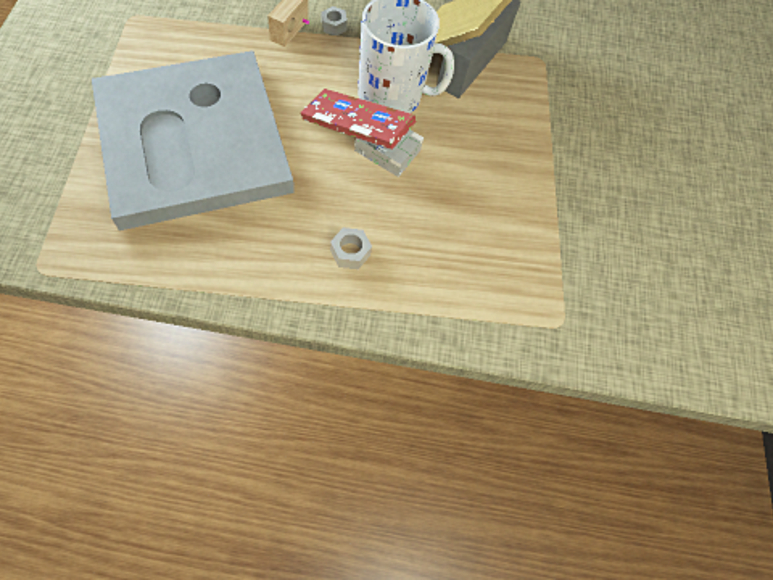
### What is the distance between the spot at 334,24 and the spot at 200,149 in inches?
Around 10.4 inches

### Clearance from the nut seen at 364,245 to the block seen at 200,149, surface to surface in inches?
Around 3.2 inches

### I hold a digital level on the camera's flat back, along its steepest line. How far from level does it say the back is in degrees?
Around 26°

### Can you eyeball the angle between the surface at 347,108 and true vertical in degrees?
Around 73°

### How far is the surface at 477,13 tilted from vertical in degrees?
Around 46°

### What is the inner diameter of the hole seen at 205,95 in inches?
Around 1.5 inches

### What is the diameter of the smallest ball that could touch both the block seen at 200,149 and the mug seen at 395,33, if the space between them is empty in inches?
Around 4.5 inches

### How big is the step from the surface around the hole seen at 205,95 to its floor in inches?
Around 0.8 inches

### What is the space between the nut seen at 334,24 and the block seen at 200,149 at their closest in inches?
Around 4.3 inches

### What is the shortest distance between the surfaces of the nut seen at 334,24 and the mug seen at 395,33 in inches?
Around 3.2 inches

